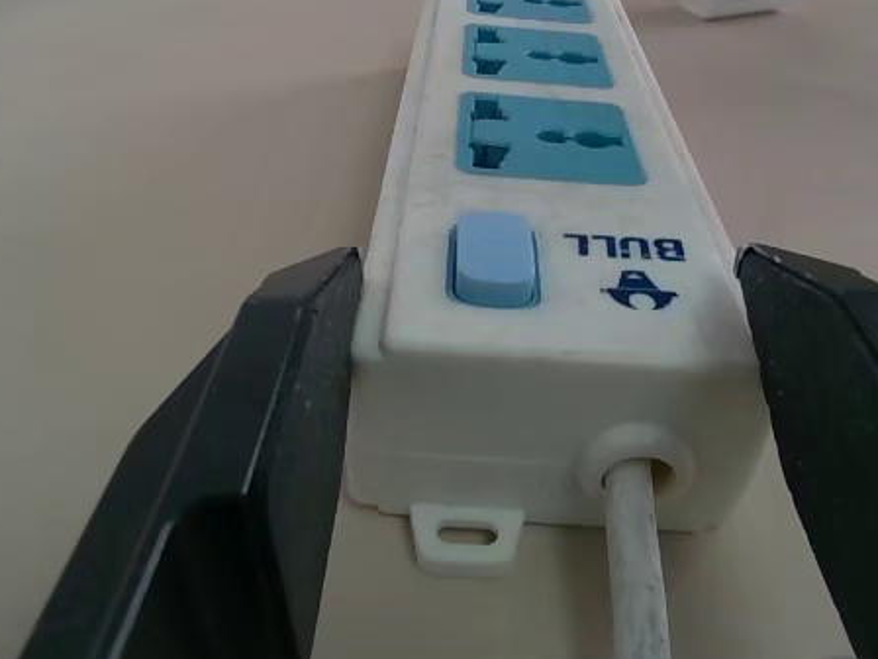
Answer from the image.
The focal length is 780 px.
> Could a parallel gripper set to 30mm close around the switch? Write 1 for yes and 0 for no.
1
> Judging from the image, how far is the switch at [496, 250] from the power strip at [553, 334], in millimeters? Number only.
15
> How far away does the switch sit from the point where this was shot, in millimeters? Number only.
108
